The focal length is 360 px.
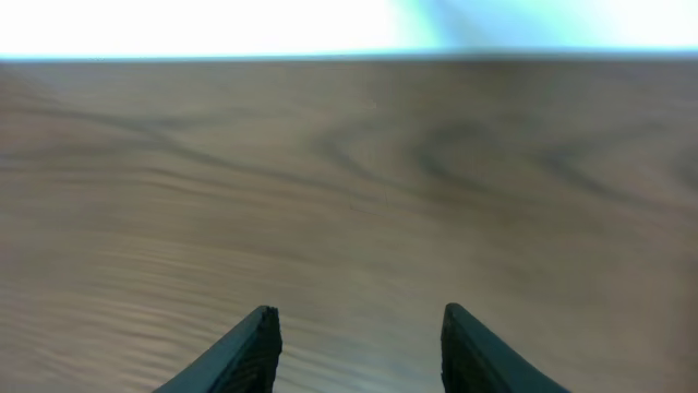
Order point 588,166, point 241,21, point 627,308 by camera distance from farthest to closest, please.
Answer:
point 241,21 > point 588,166 > point 627,308

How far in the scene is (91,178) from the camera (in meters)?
0.395

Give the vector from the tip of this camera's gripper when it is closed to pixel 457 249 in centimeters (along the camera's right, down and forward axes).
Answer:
(8.8, 0.9, 19.4)

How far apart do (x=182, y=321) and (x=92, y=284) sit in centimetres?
11.6

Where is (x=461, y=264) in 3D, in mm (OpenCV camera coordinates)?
(89, 54, 285)

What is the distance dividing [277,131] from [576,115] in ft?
0.894

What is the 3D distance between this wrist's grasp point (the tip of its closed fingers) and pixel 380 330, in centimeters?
20.4

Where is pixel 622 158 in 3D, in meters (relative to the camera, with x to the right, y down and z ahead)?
(0.217, -0.031, 0.281)

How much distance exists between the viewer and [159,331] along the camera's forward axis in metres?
0.325

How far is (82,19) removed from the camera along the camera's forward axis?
389mm

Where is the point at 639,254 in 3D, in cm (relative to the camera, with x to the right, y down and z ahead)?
(21.4, 4.3, 26.0)

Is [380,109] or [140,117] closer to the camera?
[380,109]

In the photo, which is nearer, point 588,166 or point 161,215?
point 588,166

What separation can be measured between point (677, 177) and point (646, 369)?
0.474 feet

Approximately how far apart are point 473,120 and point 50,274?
456 millimetres

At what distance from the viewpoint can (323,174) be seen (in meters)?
0.334

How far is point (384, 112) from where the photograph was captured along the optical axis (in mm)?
337

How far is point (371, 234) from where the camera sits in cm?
30.8

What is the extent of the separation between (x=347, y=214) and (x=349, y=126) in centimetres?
8.7

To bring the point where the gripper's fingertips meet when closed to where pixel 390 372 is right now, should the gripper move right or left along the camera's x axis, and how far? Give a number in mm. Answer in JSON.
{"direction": "right", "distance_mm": 32}

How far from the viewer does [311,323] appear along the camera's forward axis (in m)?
0.298

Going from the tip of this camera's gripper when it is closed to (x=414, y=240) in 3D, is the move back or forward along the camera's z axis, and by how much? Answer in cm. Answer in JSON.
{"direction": "forward", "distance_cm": 20.3}

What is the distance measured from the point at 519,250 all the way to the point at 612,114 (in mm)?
141

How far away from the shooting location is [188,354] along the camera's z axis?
0.313 metres

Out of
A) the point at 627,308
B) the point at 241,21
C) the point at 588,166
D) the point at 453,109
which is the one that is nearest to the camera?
the point at 627,308

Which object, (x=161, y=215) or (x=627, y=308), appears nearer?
(x=627, y=308)

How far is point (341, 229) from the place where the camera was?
0.315 meters
